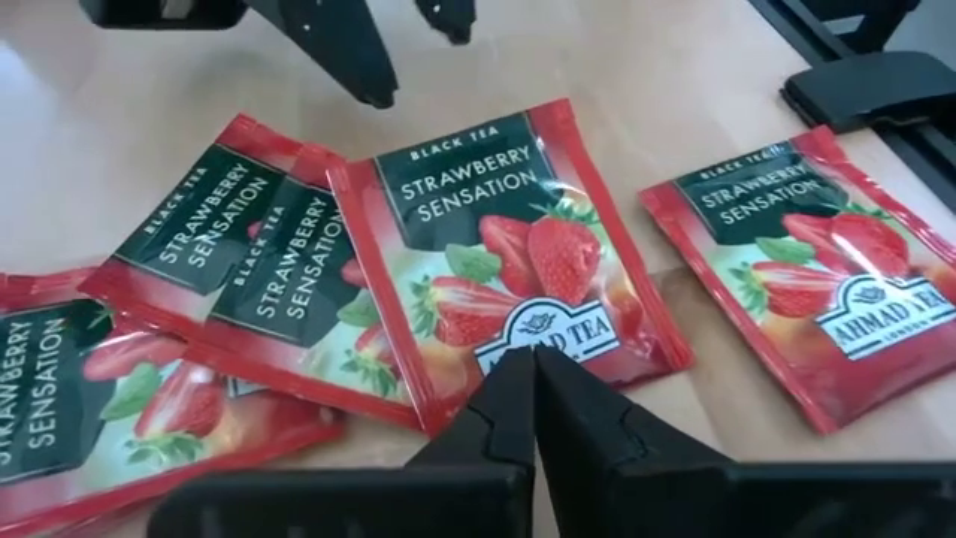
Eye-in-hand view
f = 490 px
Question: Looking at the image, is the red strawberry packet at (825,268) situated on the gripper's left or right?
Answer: right

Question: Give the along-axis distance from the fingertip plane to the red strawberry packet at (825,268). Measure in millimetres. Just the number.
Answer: 15

